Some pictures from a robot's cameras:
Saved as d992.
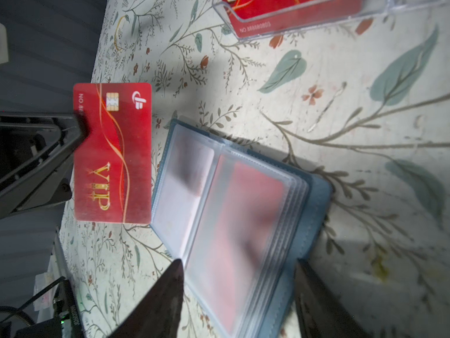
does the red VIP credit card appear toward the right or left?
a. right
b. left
b
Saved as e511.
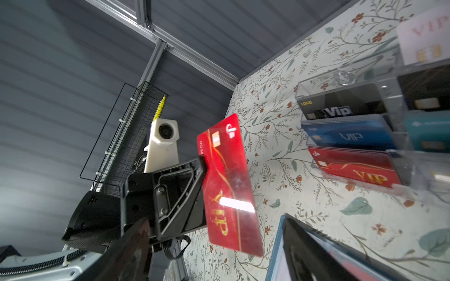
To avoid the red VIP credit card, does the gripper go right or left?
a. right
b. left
b
